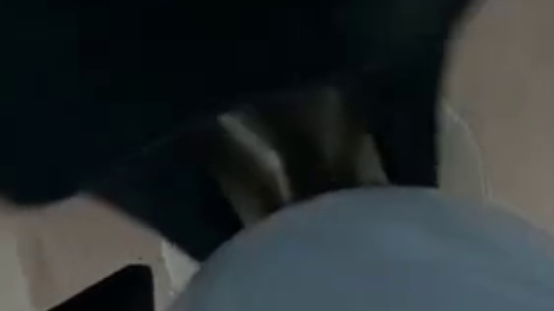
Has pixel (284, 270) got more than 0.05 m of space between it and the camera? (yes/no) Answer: yes
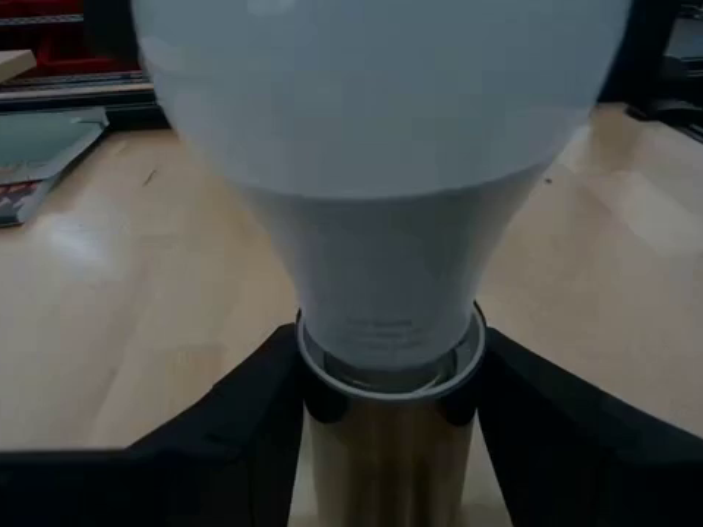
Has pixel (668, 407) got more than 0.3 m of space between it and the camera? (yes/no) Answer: no
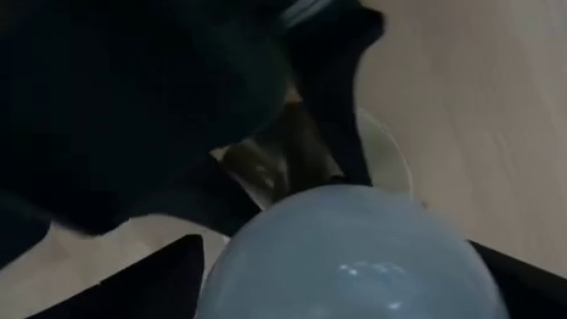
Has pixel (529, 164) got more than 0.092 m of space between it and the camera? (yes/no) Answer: yes
